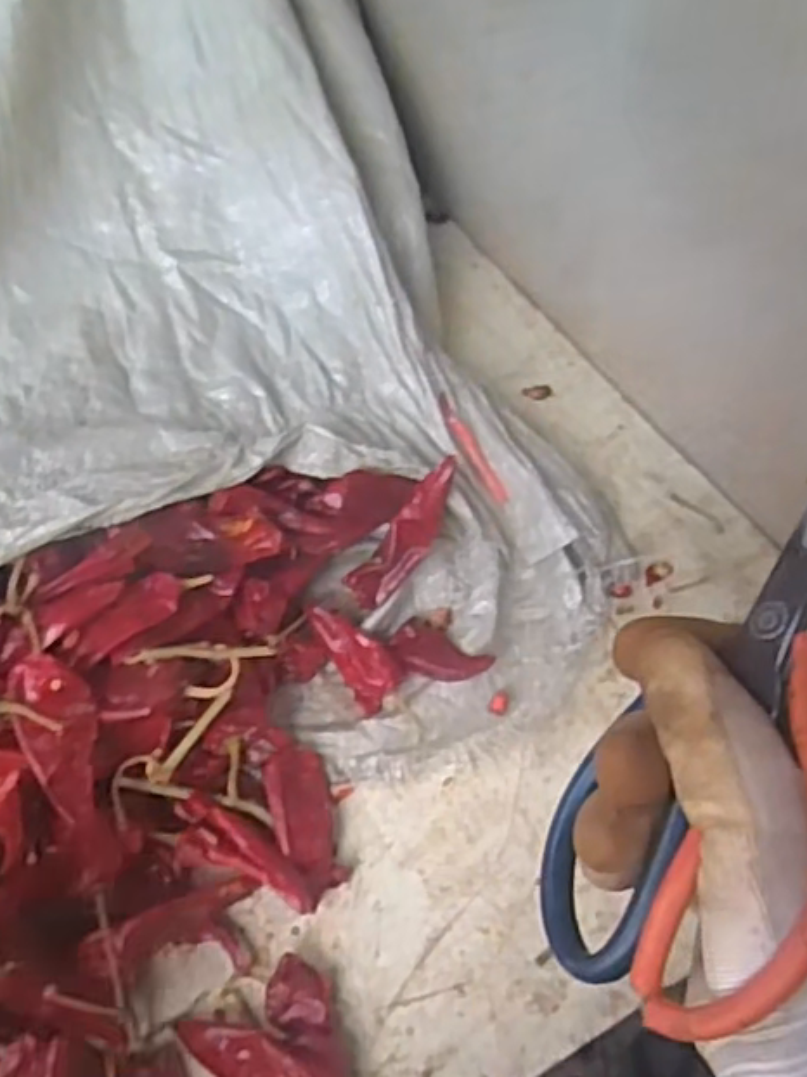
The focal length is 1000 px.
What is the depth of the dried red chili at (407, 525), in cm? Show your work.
Edges: (455, 464), (353, 596)
Actual size ≈ 10.1 cm
Size in pixels = √((455 - 353)² + (596 - 464)²) = 167 px
Depth = focal length × actual size / size in pixels = 1000 × 10.1 / 167 = 60.5 cm
